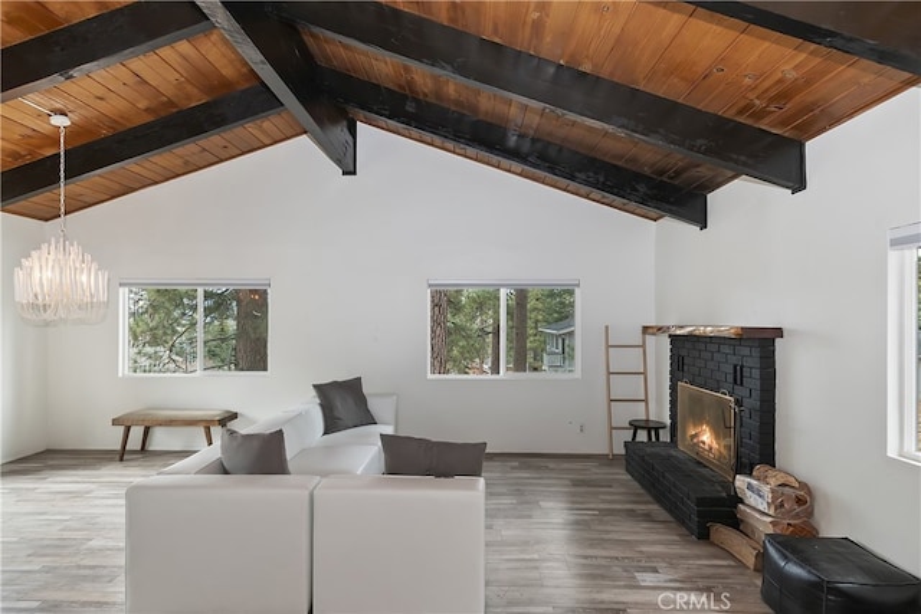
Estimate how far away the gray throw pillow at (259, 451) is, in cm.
325.2
